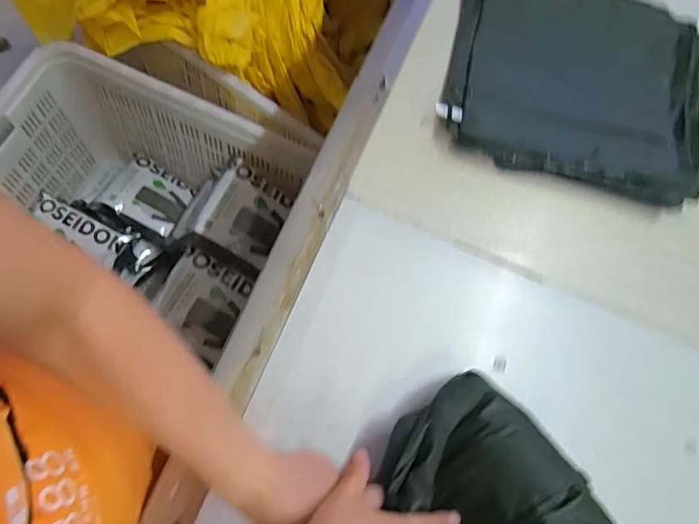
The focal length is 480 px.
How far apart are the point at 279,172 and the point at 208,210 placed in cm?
18.6

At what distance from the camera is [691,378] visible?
22.45 inches

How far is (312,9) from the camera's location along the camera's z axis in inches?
50.79

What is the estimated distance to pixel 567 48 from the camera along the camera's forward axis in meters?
0.700

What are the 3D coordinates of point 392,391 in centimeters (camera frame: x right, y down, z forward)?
(4.3, 14.0, 51.0)

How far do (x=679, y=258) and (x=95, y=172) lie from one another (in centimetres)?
134.9

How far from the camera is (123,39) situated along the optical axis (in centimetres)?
107.0

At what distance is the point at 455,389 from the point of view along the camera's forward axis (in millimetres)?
473

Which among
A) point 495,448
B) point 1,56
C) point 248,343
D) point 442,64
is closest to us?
point 495,448

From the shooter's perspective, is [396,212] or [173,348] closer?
[173,348]

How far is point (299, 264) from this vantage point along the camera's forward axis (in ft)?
1.786

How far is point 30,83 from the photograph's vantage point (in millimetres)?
1054

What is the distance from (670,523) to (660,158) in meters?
0.420

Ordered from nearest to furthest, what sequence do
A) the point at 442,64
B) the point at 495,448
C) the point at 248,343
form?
the point at 495,448, the point at 248,343, the point at 442,64

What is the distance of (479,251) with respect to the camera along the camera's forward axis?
59.7cm

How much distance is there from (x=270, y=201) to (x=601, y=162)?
26.61 inches

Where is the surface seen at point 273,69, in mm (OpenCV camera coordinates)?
(-206, -494, 1279)

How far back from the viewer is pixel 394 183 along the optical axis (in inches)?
24.08

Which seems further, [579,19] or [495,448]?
[579,19]

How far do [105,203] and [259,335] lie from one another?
0.879 meters

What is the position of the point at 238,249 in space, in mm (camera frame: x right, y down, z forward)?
(-258, -27, 1077)

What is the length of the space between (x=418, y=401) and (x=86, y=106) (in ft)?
3.622

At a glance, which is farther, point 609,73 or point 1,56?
point 1,56
